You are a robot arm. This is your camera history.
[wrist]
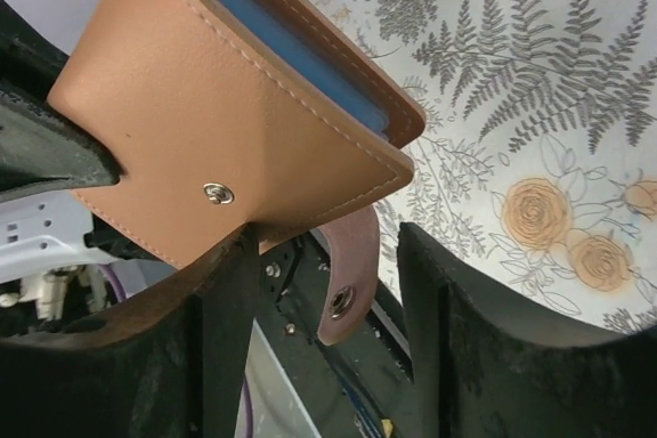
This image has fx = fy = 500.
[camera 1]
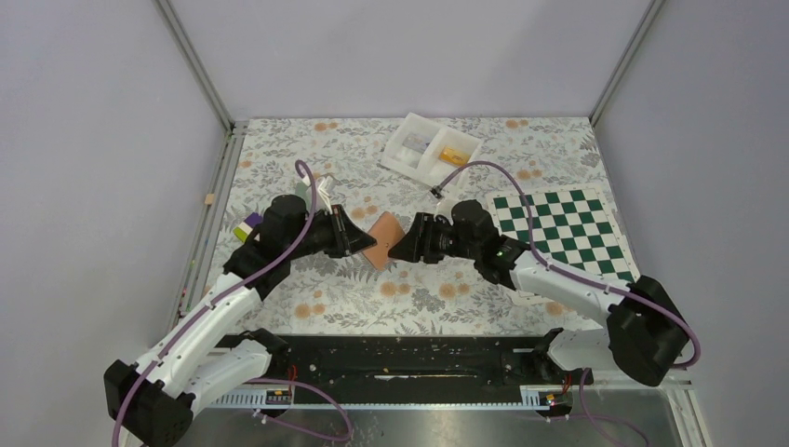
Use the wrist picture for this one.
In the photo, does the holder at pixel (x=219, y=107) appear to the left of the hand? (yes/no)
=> yes
